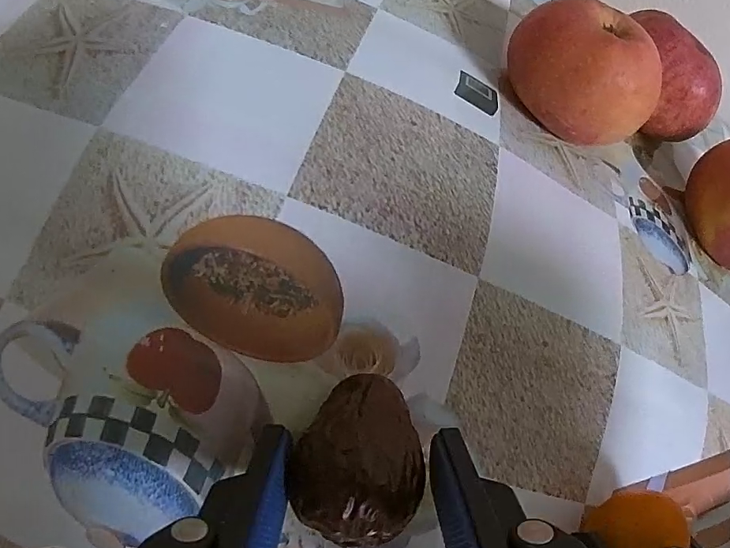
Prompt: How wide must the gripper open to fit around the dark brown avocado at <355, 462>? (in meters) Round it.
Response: Roughly 0.04 m.

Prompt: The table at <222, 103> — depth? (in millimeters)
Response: That's 149 mm.

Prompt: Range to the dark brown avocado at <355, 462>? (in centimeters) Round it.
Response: Roughly 11 cm.

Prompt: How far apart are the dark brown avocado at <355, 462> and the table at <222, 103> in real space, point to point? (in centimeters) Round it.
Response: They're about 12 cm apart.

